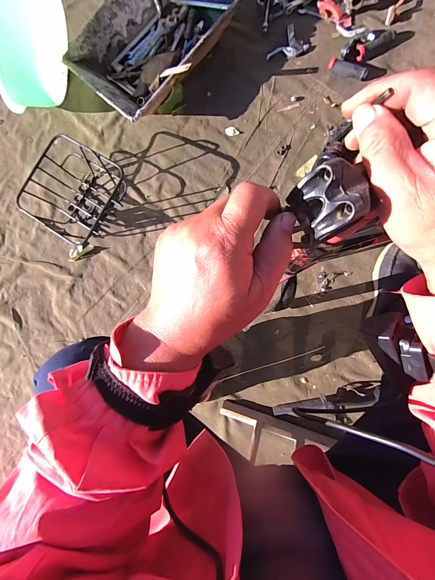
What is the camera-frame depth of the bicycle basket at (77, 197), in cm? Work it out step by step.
Edge pixels: (99, 153), (48, 230)
Physical size parallel to the image plane ≈ 27.1 cm
Size in pixels = √((99 - 48)² + (230 - 153)²) = 92 px
Focal length ≈ 280 px
Distance from the camera = focal length × physical size / size in pixels = 280 × 27.1 / 92 = 82.5 cm
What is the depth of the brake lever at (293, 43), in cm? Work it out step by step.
Edge pixels: (293, 23), (267, 61)
Physical size parallel to the image plane ≈ 13.1 cm
Size in pixels = √((293 - 267)² + (61 - 23)²) = 46 px
Distance from the camera = focal length × physical size / size in pixels = 280 × 13.1 / 46 = 79.7 cm
